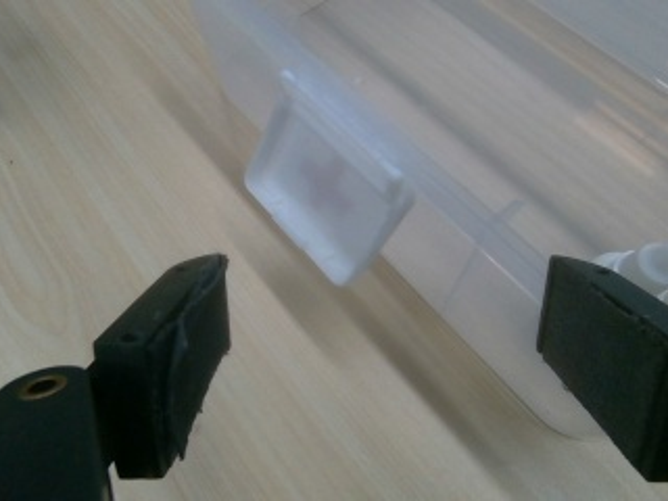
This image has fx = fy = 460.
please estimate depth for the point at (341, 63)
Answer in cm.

Somewhere near 29.9 cm.

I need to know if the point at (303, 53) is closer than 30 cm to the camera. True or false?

true

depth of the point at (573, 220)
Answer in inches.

9.7 in or so.

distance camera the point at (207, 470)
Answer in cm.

The camera is 20.4 cm from the point at (207, 470).

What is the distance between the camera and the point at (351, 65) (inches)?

The camera is 11.7 in from the point at (351, 65).

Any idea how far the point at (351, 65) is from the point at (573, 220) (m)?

That's roughly 0.168 m.

